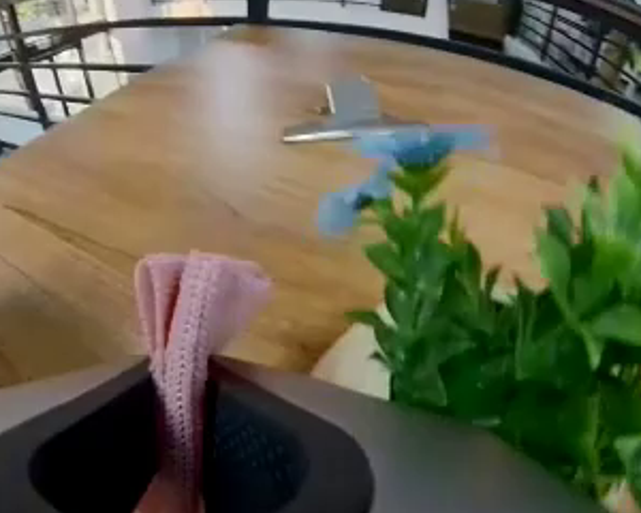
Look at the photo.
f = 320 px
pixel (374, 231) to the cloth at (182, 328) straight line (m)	0.20
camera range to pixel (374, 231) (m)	0.25
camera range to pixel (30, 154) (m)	0.24
